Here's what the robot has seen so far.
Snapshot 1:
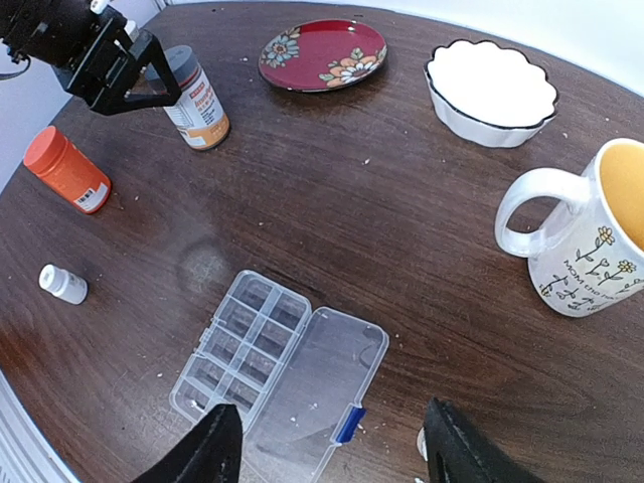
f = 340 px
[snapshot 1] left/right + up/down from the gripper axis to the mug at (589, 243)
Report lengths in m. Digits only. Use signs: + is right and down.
[0.15, -0.02]
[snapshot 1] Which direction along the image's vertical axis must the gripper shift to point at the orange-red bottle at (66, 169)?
up
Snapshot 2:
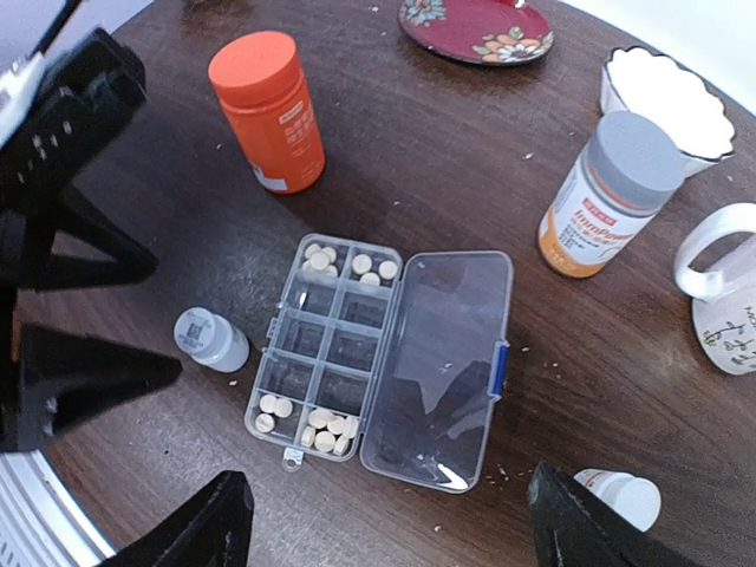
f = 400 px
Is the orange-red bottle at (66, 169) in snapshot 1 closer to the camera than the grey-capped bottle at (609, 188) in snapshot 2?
No.
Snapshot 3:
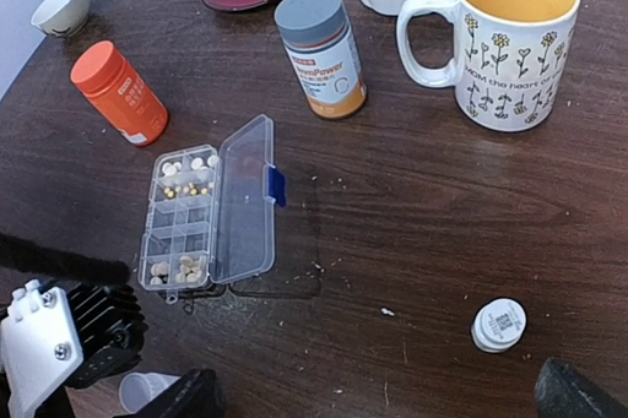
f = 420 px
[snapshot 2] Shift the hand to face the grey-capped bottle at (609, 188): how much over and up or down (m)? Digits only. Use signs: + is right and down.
[0.11, -0.06]
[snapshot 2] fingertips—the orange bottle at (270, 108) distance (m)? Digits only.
0.20
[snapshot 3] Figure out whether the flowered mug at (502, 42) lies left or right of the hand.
right
